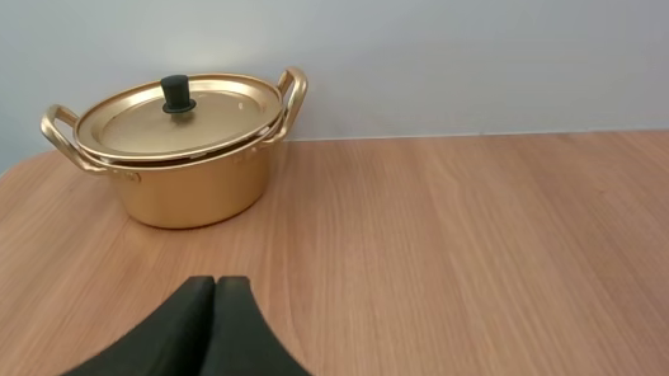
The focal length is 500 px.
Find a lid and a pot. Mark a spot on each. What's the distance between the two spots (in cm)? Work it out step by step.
Lid: at (141, 118), depth ≈ 40.3 cm
Pot: at (193, 191), depth ≈ 36.2 cm
Difference across the image ≈ 7.5 cm
Depth difference = 40.3 - 36.2 = 4.1 cm
Total distance = √(difference across the image² + depth difference²) = √(7.5² + 4.1²) = 8.5 cm
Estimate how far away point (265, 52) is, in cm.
46.2
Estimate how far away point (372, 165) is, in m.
0.45
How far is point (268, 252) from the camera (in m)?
0.36
